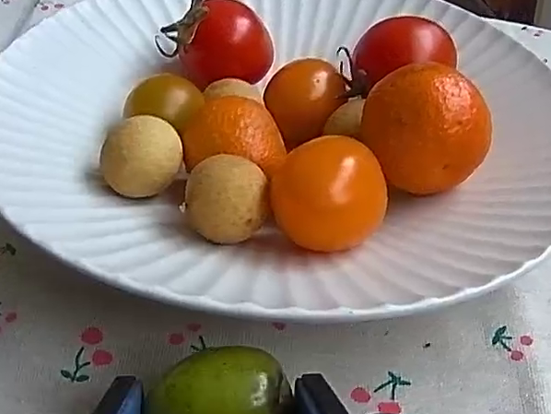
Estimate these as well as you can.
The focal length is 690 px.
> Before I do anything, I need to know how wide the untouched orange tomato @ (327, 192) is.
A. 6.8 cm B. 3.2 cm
B.
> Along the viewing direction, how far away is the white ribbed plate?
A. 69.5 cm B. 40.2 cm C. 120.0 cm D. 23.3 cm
D.
